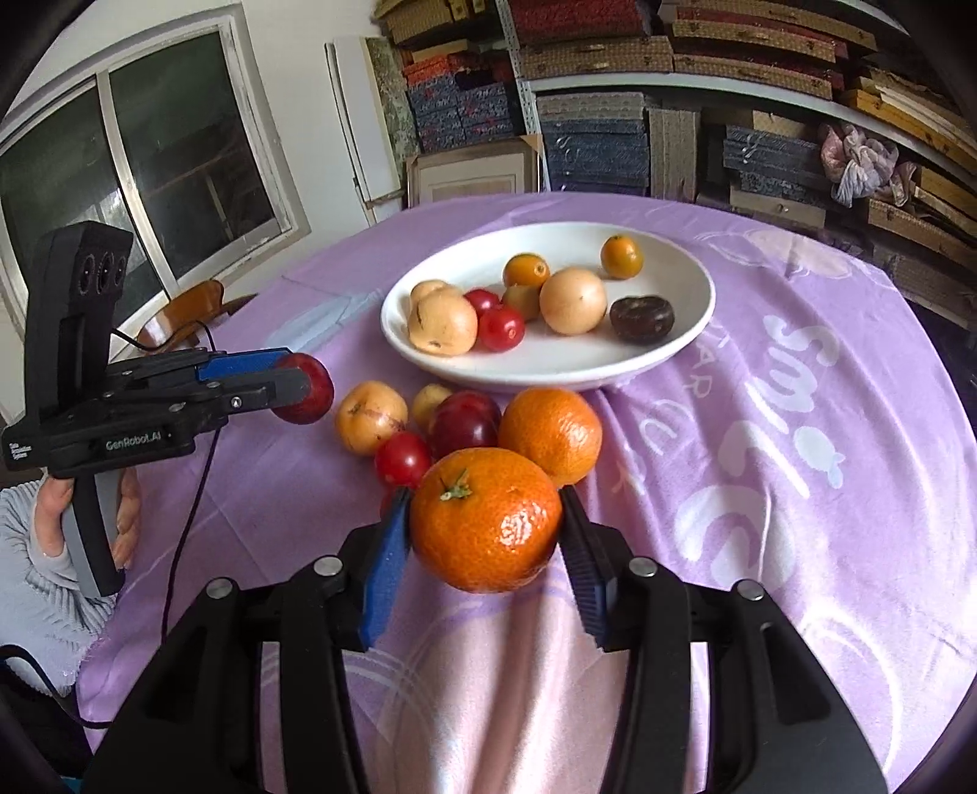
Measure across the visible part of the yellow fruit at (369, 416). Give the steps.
True span ~ 4.3 cm
Endpoints: (341, 441), (398, 391)
Span in the image = sqrt((398 - 341)**2 + (441 - 391)**2) = 76 px
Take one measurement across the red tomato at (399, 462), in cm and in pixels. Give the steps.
True span ~ 3.0 cm
Endpoints: (376, 470), (431, 452)
Span in the image = sqrt((431 - 376)**2 + (470 - 452)**2) = 58 px
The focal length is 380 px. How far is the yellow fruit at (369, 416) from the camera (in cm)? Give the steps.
Distance = focal length * true span / span in the image = 380 * 4.3 / 76 = 21.5 cm
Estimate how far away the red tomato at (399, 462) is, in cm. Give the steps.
Distance = focal length * true span / span in the image = 380 * 3.0 / 58 = 19.7 cm
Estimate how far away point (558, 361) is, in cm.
23.7
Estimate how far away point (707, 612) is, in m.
0.063
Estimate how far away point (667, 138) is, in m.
0.907
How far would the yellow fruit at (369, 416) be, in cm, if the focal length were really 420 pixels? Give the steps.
Distance = focal length * true span / span in the image = 420 * 4.3 / 76 = 23.8 cm
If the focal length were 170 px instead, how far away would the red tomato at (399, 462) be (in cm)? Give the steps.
Distance = focal length * true span / span in the image = 170 * 3.0 / 58 = 8.8 cm
